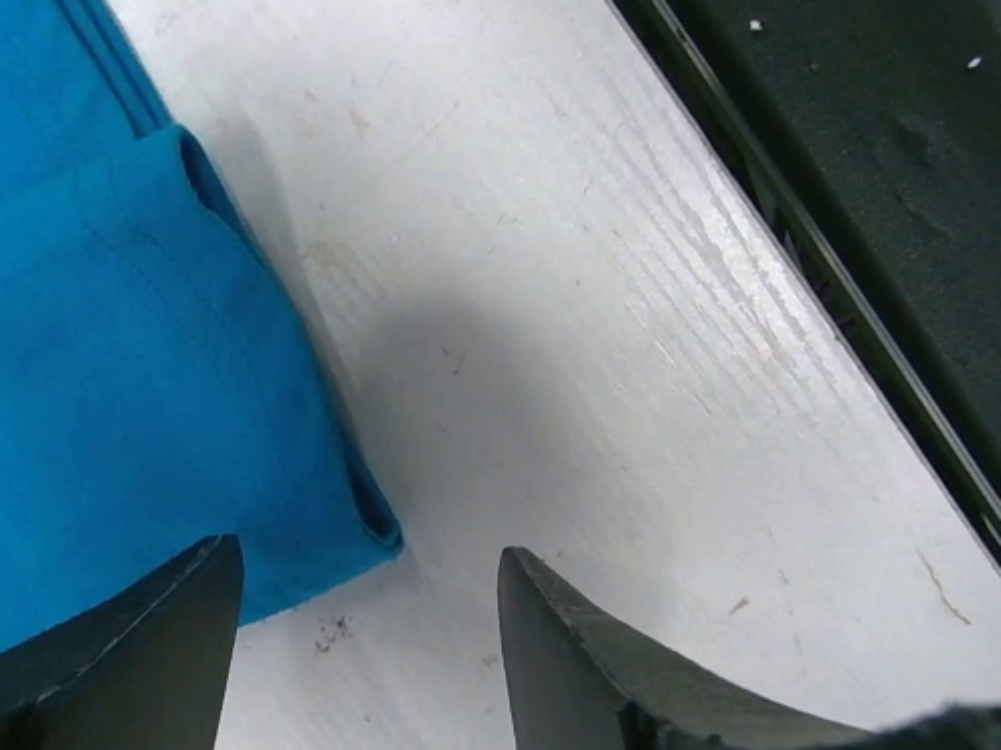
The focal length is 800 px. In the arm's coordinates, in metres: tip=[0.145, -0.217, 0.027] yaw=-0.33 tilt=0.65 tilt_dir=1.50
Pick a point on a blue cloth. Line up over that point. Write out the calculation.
Blue cloth: at (35, 377)
Where the gripper would land: (384, 535)
Offset right in the image: about -0.078 m
Offset up in the image: about 0.030 m
Image right, in the arm's axes = (cos(yaw), sin(yaw)) = (cos(-0.33), sin(-0.33)) = (0.946, -0.324)
Image up, in the arm's axes = (-sin(yaw), cos(yaw)) = (0.324, 0.946)
Move = offset right * image right + offset up * image up = -0.078 * (0.946, -0.324) + 0.030 * (0.324, 0.946) = (-0.064, 0.054) m
New position = tip + move = (0.145, -0.217) + (-0.064, 0.054) = (0.081, -0.163) m
Distance to move = sqrt((-0.064)^2 + 0.054^2) = 0.084 m
Lined up to begin with (within 0.02 m)? 0.084 >= 0.02, so no
